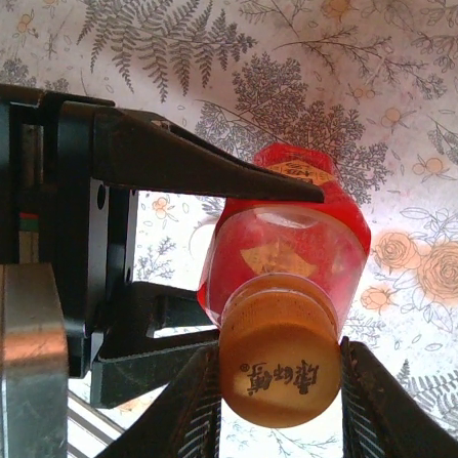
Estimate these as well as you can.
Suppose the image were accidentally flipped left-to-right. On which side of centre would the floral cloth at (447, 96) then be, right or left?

Left

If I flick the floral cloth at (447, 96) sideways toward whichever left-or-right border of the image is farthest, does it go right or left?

Left

